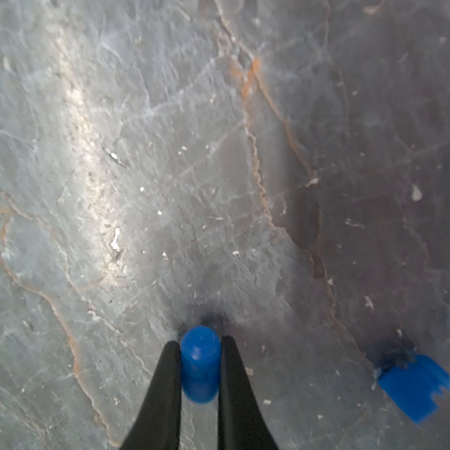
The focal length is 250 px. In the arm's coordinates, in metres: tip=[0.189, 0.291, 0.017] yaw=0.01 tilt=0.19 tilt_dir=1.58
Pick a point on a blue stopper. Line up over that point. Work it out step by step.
Blue stopper: at (200, 365)
Where the gripper would land: (194, 361)
Error right in the picture ≈ 0.002 m
Error up in the picture ≈ 0.008 m
Picture right, in the arm's axes = (cos(yaw), sin(yaw)) = (cos(0.01), sin(0.01)) = (1.000, 0.010)
Picture up, in the arm's axes = (-sin(yaw), cos(yaw)) = (-0.010, 1.000)
Move = error right × picture right + error up × picture up = 0.002 × (1.000, 0.010) + 0.008 × (-0.010, 1.000) = (0.002, 0.008) m
Target = tip + move = (0.189, 0.291) + (0.002, 0.008) = (0.191, 0.299) m
Distance to move = √(0.002² + 0.008²) = 0.008 m
Lined up before the move (within 0.02 m)? 0.008 < 0.02, so yes
